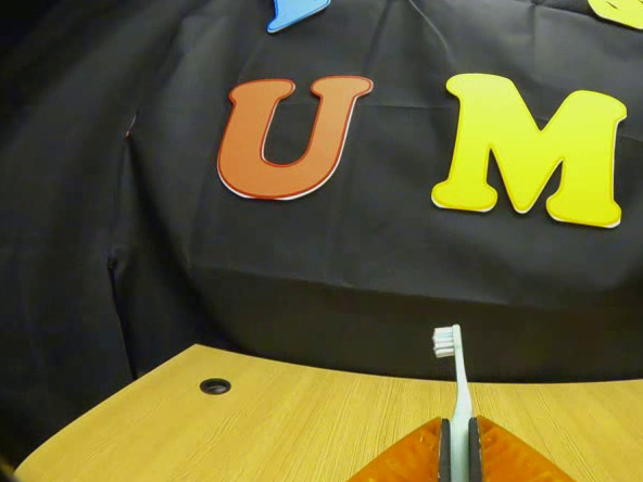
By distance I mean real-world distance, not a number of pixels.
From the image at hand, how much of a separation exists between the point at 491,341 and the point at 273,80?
70.2 cm

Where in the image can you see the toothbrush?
[459, 401]

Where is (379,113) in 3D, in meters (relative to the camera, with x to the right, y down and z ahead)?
(0.085, -0.259, 0.582)

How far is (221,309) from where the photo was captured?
636mm

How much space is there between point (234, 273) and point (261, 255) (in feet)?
0.21

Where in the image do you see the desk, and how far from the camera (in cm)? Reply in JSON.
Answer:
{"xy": [205, 467], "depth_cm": 30.2}

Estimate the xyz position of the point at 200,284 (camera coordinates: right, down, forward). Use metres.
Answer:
(-0.242, 0.085, 0.645)

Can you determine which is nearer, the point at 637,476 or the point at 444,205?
the point at 637,476

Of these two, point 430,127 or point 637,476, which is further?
point 430,127

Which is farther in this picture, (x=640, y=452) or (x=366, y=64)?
(x=366, y=64)

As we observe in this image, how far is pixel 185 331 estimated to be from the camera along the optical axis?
0.69m

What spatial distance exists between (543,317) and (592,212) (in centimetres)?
22.7

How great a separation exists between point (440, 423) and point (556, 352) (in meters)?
0.51

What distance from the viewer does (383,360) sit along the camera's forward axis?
54.4 centimetres

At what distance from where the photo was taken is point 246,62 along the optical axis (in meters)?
0.68

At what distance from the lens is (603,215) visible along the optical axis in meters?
0.43

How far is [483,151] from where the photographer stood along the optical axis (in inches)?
20.14

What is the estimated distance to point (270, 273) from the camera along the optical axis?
1.958 ft

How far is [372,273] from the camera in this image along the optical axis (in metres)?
0.55
